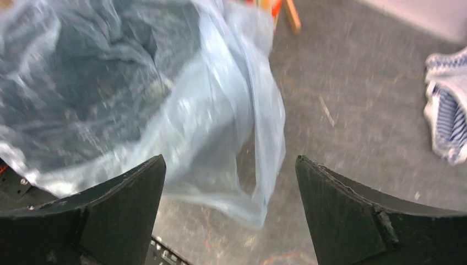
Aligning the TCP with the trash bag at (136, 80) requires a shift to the left.
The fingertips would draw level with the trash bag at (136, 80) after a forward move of 16.6 centimetres.
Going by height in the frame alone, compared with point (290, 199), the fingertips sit higher.
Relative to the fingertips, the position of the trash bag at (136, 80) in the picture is higher.
